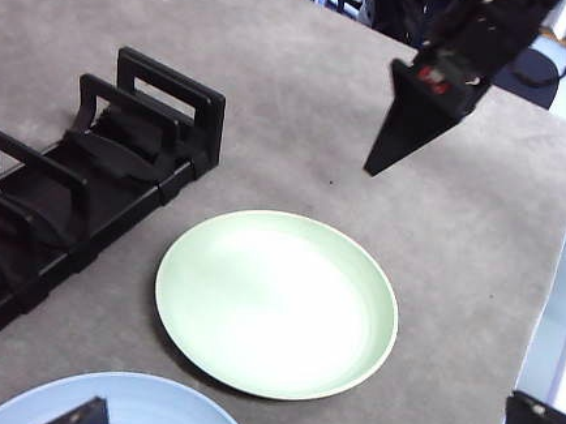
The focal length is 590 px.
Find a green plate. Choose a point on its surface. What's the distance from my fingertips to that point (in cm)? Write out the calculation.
Where the fingertips would meet: pixel (308, 413), depth ~ 13.3 cm
Green plate: pixel (274, 300), depth ~ 50.7 cm
Ahead = object depth - fingertip depth = 50.7 - 13.3 = 37.4 cm
Right of the fingertips ~ -2.9 cm
Down from the fingertips ~ -2.1 cm
Straight-line distance = sqrt(ahead**2 + right**2 + down**2) = sqrt(37.4**2 + (-2.9)**2 + (-2.1)**2) = 37.6 cm
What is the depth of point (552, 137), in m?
0.794
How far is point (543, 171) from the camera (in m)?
0.734
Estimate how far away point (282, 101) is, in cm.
71.5
